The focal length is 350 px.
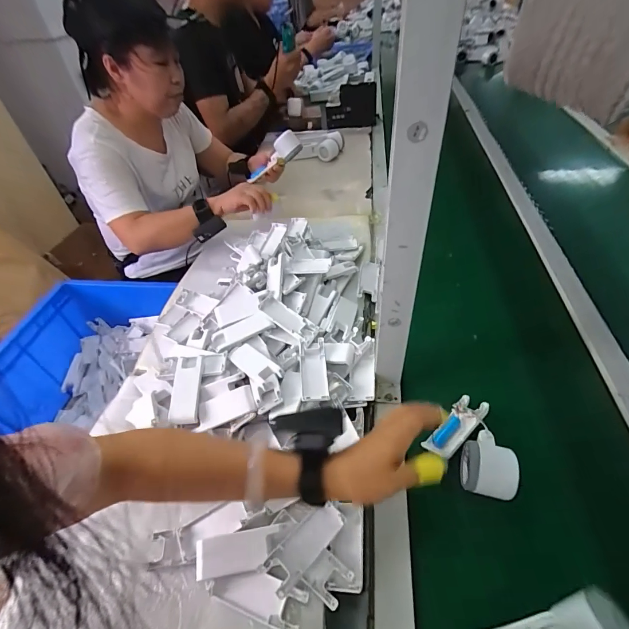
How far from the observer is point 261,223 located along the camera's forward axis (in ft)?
2.950

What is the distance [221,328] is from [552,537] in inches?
20.37

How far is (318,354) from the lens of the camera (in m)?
0.531

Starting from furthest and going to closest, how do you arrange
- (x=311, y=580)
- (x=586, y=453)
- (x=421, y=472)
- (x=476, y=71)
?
1. (x=476, y=71)
2. (x=586, y=453)
3. (x=311, y=580)
4. (x=421, y=472)

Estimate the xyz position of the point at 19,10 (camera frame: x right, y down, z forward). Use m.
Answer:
(-0.640, -0.658, 0.758)

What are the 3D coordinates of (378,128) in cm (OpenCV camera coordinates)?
(23.0, -67.0, 126.1)

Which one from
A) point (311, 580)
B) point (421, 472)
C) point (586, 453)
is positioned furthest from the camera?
point (586, 453)

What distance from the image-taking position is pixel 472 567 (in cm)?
38.3

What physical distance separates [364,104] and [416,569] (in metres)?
1.328

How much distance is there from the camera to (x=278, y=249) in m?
0.672

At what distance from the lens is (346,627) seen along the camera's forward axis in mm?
357

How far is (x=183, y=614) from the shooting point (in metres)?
0.377

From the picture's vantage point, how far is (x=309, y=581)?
0.377 metres

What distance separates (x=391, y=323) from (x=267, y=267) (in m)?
0.300

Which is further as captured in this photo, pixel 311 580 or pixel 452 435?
pixel 452 435

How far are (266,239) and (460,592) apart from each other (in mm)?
620

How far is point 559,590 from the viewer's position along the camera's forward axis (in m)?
0.348

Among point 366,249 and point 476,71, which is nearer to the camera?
point 366,249

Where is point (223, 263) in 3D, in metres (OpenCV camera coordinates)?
(-0.201, -0.111, 0.769)

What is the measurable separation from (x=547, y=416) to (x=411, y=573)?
1.005 ft

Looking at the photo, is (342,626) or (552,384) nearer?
(342,626)

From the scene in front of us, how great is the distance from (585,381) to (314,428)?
1.441 ft

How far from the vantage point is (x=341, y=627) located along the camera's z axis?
1.172ft
